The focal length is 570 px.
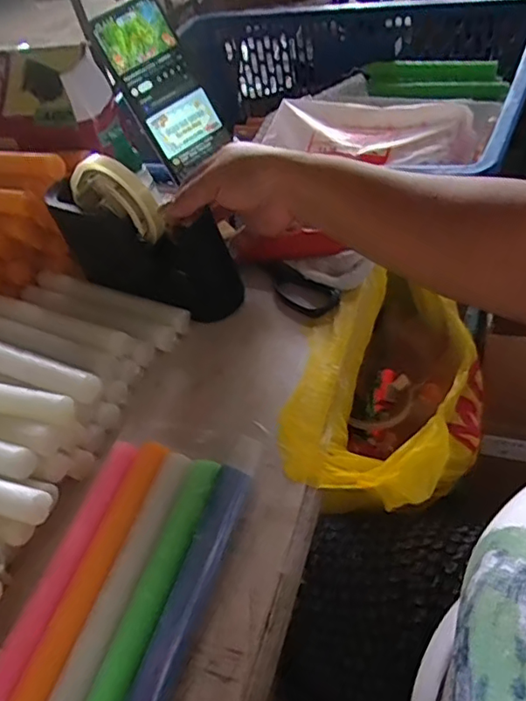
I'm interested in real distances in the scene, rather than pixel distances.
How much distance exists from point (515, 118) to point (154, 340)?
440mm

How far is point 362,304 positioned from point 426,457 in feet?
0.485

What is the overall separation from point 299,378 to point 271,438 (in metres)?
0.061

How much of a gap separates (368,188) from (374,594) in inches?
13.41

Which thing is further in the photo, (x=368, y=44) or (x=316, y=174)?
(x=368, y=44)

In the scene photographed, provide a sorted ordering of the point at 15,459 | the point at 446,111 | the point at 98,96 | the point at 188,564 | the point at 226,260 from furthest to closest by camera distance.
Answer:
the point at 446,111
the point at 98,96
the point at 226,260
the point at 15,459
the point at 188,564

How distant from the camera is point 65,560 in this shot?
40.0 centimetres

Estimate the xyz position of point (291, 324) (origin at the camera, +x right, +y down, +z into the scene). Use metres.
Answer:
(0.026, -0.023, 0.509)

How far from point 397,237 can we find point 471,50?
0.583 metres

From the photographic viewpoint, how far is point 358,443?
0.614 m

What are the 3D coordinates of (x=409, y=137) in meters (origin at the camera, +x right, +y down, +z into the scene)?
(0.182, -0.264, 0.701)

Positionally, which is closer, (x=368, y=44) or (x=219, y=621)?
(x=219, y=621)

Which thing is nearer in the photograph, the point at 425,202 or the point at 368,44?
the point at 425,202

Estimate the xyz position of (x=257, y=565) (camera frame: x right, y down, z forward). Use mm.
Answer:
(-4, 144, 376)

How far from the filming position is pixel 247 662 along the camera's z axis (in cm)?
33.8

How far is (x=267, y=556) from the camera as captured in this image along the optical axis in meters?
0.378

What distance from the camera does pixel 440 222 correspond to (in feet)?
1.262

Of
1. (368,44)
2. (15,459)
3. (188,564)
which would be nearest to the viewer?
(188,564)

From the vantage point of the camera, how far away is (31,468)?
0.412m

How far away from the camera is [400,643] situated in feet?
1.461

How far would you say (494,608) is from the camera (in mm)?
239

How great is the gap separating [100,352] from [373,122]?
19.28 inches

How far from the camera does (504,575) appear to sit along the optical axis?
0.244 metres
